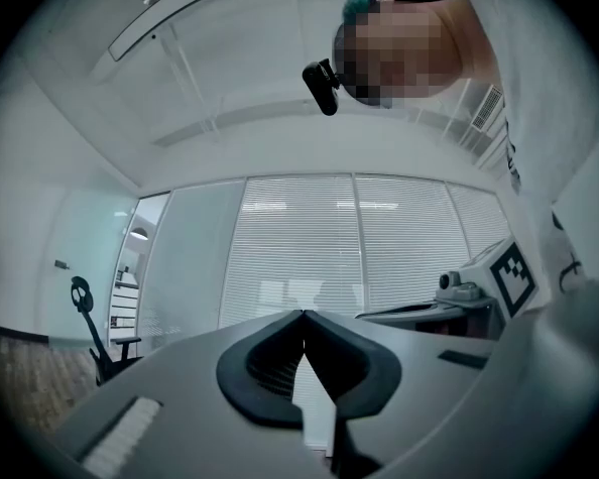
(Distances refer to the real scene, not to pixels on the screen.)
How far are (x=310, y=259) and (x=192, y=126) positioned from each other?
8.795 ft

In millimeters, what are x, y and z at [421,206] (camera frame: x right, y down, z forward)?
(1118, -305, 1171)

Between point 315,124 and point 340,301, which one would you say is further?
point 315,124

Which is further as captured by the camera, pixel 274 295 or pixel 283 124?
pixel 283 124

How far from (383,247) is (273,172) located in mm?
1210

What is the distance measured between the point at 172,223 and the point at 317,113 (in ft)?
7.373

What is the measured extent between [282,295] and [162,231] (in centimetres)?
156.4

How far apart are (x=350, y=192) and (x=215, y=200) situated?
1344 mm

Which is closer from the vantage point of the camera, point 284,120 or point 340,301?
point 340,301

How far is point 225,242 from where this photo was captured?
1263 mm

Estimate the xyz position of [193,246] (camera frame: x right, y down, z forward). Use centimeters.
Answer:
(-101.9, 6.9, 128.5)

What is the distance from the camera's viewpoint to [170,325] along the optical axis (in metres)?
1.035

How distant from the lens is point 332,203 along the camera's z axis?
1.278 metres

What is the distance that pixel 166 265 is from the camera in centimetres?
124.3

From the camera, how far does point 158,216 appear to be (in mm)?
1498

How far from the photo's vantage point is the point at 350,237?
116.1 centimetres

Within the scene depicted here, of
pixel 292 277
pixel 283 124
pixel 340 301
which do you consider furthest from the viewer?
pixel 283 124

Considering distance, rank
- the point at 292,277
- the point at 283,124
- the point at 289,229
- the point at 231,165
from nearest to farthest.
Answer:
the point at 292,277 → the point at 289,229 → the point at 231,165 → the point at 283,124

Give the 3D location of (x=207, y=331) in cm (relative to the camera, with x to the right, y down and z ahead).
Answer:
(-74.0, 74.1, 100.6)

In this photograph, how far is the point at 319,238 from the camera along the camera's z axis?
46.70 inches

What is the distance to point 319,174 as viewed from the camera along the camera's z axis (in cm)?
139.3

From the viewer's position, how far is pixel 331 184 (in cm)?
134.5

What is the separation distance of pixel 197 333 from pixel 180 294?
15.16 inches
